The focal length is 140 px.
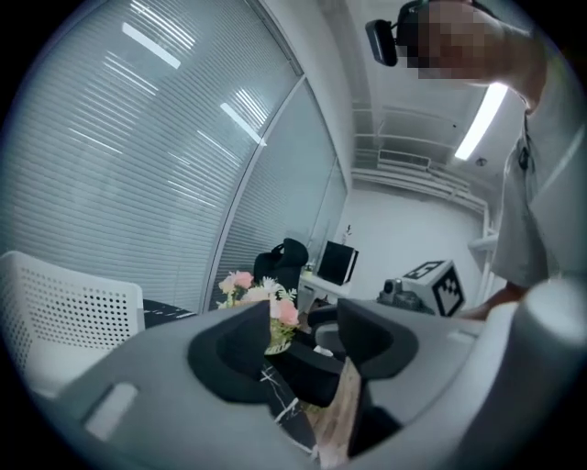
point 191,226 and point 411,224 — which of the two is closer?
point 191,226

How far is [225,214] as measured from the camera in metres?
0.674

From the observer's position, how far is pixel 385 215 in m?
2.480

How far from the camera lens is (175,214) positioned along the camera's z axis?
472 mm

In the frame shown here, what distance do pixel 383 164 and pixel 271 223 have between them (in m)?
2.405

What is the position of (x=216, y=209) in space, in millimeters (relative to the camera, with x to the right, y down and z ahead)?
(-398, -119, 631)

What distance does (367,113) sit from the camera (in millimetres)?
1802

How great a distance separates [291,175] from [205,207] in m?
0.687

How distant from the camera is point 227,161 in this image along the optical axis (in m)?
0.594

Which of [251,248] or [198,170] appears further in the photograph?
[251,248]

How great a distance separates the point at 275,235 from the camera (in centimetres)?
107.7

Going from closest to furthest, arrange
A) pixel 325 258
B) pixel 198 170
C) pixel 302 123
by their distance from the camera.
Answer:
pixel 198 170
pixel 302 123
pixel 325 258

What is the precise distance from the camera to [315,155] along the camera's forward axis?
50.12 inches

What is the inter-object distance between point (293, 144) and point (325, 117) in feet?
2.231

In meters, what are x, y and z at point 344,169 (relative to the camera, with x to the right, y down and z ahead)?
(0.793, -1.060, 2.094)

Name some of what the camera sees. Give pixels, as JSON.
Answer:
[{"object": "basket", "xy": [63, 312]}]

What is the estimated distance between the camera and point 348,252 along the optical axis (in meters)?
1.653

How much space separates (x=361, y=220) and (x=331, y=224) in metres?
0.808
